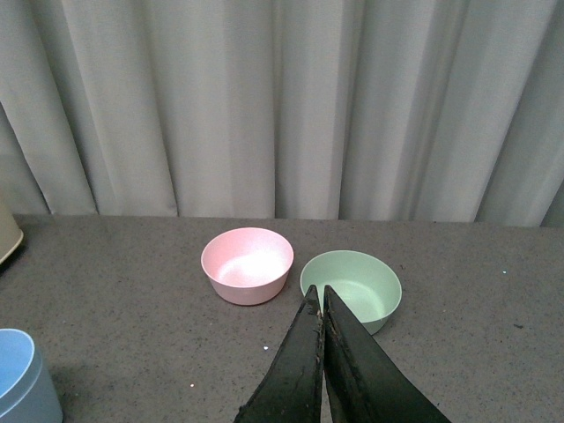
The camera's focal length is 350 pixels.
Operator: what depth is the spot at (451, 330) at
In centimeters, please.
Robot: 41.9 cm
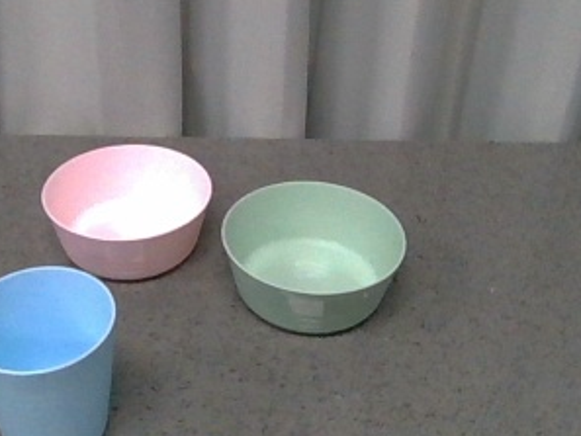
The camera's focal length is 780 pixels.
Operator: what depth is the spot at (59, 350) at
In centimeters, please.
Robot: 44.7 cm
